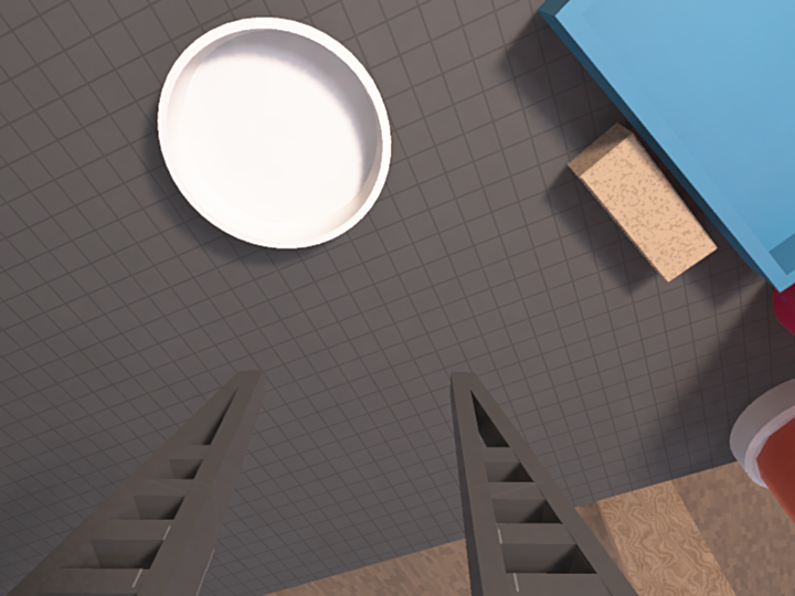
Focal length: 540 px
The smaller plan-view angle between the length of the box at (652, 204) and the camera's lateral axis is 46°.
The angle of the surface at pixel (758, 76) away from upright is 90°.
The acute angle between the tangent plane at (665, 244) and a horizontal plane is 0°.
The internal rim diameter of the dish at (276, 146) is 8.9cm.
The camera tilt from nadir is 32°.
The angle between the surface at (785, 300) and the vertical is 0°.
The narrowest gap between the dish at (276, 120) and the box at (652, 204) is 8.4cm.
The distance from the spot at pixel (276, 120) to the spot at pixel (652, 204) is 17.2cm.
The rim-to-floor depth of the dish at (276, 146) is 1.5cm.
